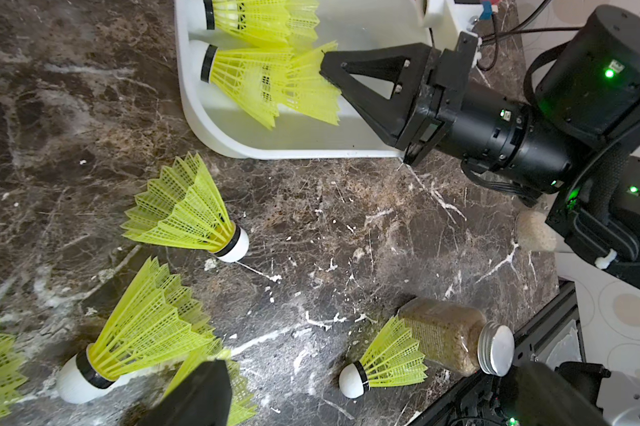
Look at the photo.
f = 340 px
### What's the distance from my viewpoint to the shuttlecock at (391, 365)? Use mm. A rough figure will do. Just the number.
323

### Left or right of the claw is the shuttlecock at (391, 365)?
right

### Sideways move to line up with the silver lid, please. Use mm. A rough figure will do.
114 to the right

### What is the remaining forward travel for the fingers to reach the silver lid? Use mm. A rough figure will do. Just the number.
153

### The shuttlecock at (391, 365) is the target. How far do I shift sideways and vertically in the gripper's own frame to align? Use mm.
20 to the right, 202 down

